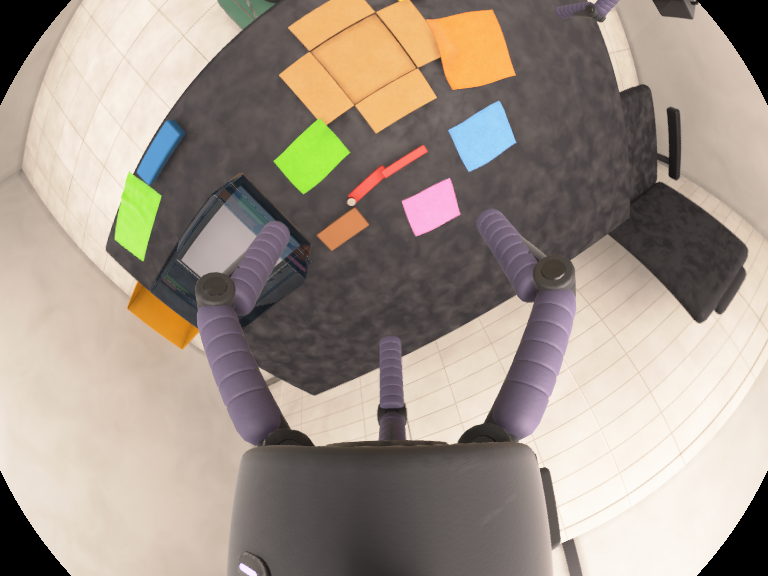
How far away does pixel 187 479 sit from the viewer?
3.419ft

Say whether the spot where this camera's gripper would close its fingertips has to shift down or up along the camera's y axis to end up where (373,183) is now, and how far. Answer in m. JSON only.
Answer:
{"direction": "up", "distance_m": 0.189}

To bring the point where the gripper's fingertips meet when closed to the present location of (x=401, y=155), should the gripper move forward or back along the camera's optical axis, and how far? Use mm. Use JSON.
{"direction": "forward", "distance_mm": 303}

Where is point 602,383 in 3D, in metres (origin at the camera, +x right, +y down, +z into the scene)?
(0.935, 0.409, 0.760)

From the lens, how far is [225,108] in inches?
12.45

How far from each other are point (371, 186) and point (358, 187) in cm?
2.5

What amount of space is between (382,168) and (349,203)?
0.091 meters

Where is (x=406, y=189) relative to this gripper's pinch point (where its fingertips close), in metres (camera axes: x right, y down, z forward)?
(0.044, -0.186, 0.349)

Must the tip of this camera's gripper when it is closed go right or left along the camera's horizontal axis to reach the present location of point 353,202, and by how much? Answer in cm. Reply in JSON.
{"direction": "left", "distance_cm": 5.8}

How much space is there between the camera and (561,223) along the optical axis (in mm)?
569

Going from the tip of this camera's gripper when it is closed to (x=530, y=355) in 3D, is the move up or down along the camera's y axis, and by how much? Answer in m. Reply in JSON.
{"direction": "down", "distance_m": 0.025}

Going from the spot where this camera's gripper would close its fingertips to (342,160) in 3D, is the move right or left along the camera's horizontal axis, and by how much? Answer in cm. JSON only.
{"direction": "left", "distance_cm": 7.7}

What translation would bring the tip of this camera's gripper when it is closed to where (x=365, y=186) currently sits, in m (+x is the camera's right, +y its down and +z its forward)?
(-0.036, -0.184, 0.327)

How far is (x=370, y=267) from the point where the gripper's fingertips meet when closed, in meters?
0.462

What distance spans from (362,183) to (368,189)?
0.055ft

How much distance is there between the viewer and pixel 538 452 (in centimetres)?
76.8

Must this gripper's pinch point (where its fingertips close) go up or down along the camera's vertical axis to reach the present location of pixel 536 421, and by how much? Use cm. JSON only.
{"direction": "down", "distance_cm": 3.9}

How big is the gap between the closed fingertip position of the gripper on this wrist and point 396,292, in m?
0.520

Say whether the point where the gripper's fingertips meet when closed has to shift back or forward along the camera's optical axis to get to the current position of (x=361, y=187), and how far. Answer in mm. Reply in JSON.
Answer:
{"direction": "forward", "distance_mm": 327}

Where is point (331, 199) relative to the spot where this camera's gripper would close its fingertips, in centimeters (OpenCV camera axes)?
(-10.3, -16.5, 34.2)
